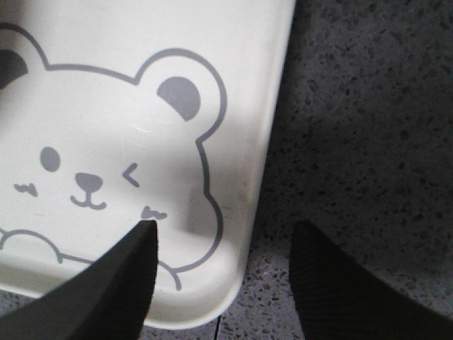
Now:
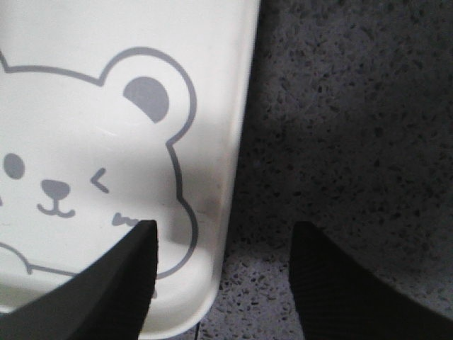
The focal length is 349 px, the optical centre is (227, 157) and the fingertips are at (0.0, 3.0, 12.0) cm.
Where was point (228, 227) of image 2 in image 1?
[253, 223]
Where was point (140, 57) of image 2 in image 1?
[175, 58]
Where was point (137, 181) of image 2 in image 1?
[166, 177]
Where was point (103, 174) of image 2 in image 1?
[135, 169]
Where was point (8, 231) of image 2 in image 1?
[41, 221]
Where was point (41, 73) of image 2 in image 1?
[80, 71]
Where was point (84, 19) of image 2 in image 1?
[122, 21]
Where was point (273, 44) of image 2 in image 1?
[303, 47]
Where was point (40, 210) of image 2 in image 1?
[73, 202]
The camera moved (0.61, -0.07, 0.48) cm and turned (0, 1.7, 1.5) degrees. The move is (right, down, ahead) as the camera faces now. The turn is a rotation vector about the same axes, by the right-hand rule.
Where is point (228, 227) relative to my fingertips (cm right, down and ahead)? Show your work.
Match in image 1: (253, 223)
Lens distortion: small
Corrected for the turn = (253, 223) rotated by (0, -1.7, -1.5) degrees = (244, 222)
Disparity in x = 244 − 228 = 16 px
Pixels from centre = 244 − 227 = 17 px
Depth = (focal length × move right − pixels from centre × move ahead) / disparity = (349 × 0.61 − 17 × 0.48) / 16 = (212.89 − 8.16) / 16 = 204.73 / 16 = 12.8 cm
Right of the camera = (x − centre x) × depth / focal length = (228 − 227) × 12.8 / 349 = 0.0 cm
Down from the camera = (y − centre y) × depth / focal length = (227 − 157) × 12.8 / 349 = 2.6 cm
Offset = (right, down, depth) − fingertips = (0.0, 2.6, 12.8) − (0.0, 3.0, 12.0) = (0.0, -0.4, 0.8) cm
Between the fingers? maybe
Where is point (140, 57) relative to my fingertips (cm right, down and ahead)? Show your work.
Match in image 1: (175, 58)
Lens distortion: small
Corrected for the turn = (175, 58) rotated by (0, -1.7, -1.5) degrees = (162, 59)
Disparity in x = 162 − 140 = 22 px
Pixels from centre = 162 − 227 = -65 px
Depth = (focal length × move right − pixels from centre × move ahead) / disparity = (349 × 0.61 − (-65) × 0.48) / 22 = (212.89 − (-31.2)) / 22 = 244.09 / 22 = 11.1 cm
Right of the camera = (x − centre x) × depth / focal length = (140 − 227) × 11.1 / 349 = -2.8 cm
Down from the camera = (y − centre y) × depth / focal length = (57 − 157) × 11.1 / 349 = -3.2 cm
Offset = (right, down, depth) − fingertips = (-2.8, -3.2, 11.1) − (0.0, 3.0, 12.0) = (-2.8, -6.2, -0.9) cm
Between the fingers? no
